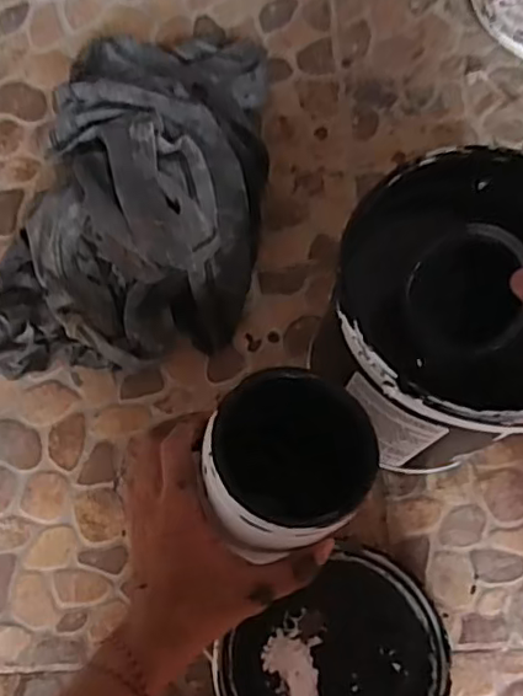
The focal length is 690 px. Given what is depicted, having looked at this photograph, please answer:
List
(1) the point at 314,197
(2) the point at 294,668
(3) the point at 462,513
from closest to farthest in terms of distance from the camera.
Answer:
(2) the point at 294,668 → (3) the point at 462,513 → (1) the point at 314,197

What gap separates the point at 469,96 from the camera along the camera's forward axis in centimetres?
69.7

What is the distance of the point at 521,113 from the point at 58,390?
19.72 inches

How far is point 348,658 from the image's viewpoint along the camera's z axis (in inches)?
20.25

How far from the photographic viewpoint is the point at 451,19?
0.73 m

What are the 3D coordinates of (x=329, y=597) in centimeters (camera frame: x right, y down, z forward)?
(5.3, 19.6, 52.8)

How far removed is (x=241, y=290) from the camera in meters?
0.59

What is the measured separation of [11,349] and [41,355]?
0.03 meters

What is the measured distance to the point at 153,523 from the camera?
15.63 inches

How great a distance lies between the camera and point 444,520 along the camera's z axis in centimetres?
56.1

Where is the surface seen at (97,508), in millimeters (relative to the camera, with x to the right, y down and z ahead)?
(-133, 131, 542)

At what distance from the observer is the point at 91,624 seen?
511 millimetres

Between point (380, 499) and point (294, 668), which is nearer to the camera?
point (294, 668)

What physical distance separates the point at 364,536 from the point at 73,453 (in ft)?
0.81

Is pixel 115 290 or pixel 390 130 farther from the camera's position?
pixel 390 130

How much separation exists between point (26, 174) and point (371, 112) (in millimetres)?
326

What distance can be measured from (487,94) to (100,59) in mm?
359

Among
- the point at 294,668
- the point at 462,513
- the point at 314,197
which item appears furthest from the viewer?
the point at 314,197

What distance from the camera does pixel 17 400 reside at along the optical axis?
569 millimetres

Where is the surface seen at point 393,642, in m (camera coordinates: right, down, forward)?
(0.102, 0.228, 0.519)

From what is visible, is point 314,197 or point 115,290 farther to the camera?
point 314,197

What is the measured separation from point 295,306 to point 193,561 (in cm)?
28.7

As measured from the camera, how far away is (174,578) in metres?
0.38
